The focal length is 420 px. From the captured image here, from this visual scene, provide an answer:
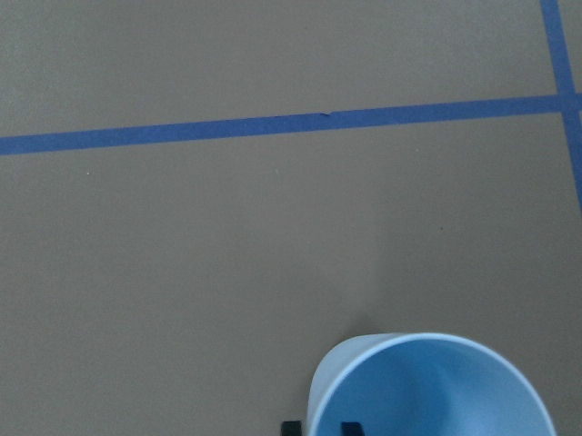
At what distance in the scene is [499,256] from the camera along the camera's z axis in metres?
0.222

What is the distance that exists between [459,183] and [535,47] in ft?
0.300

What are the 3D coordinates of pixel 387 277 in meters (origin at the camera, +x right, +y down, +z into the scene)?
(0.051, 0.030, 0.221)

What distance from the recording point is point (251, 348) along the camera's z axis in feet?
0.709

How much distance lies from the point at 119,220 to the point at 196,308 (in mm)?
63

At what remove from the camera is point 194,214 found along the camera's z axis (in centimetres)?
22.5

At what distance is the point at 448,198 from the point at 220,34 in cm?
15.6

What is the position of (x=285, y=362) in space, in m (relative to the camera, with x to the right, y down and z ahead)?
(-0.003, 0.073, 0.215)

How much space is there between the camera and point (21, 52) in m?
0.237

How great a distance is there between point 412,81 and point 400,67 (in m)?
0.010

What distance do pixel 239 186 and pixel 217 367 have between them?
0.310ft

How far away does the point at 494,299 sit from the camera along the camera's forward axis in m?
0.219

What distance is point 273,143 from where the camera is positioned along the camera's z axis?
23.0 centimetres

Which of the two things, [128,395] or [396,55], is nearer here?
[128,395]

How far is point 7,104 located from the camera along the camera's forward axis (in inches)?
9.18

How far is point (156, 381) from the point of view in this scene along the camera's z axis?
0.214m

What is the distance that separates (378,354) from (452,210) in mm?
85

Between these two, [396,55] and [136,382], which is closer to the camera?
[136,382]

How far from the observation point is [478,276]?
8.69 inches

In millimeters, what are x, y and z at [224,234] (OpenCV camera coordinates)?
(-35, 8, 224)
